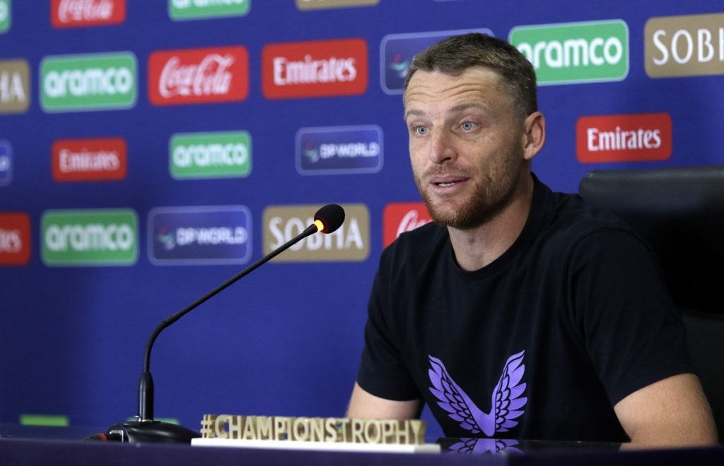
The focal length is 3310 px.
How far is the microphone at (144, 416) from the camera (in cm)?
370.3
